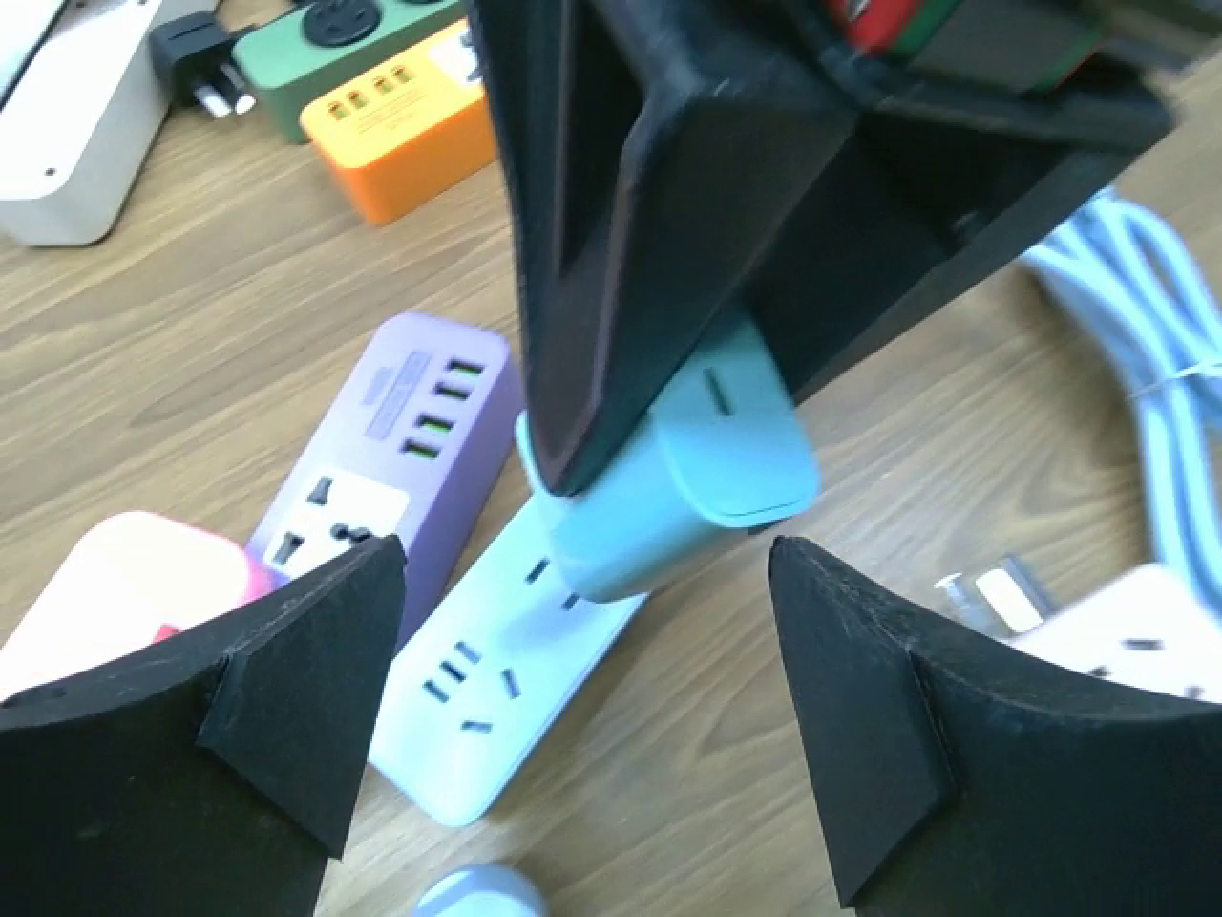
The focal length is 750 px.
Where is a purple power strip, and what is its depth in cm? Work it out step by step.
Location: (405, 457)
Edges: (321, 423), (479, 507)
Size in pixels = sqrt((479 - 321)^2 + (507 - 423)^2) = 179 px
Actual size: about 5.6 cm
Depth = focal length * actual size / size in pixels = 750 * 5.6 / 179 = 23.5 cm
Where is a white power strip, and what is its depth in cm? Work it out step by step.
Location: (485, 677)
Edges: (430, 618), (554, 717)
Size in pixels = sqrt((554 - 430)^2 + (717 - 618)^2) = 159 px
Actual size: about 4.3 cm
Depth = focal length * actual size / size in pixels = 750 * 4.3 / 159 = 20.3 cm
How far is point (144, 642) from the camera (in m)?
0.190
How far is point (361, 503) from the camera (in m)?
0.221
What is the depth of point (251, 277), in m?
0.307
